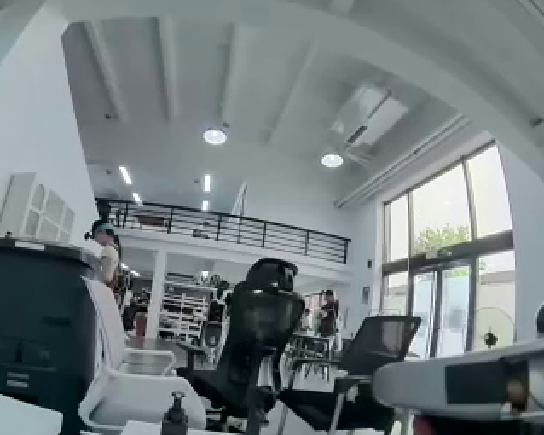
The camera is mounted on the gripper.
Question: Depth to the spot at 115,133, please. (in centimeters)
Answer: 577.2 centimeters

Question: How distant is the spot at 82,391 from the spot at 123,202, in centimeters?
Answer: 595.2 centimeters

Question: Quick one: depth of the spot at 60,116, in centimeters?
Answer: 245.6 centimeters

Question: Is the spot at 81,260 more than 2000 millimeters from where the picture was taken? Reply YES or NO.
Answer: NO

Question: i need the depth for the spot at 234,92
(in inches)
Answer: 215.0 inches

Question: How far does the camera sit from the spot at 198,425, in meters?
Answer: 0.683 meters

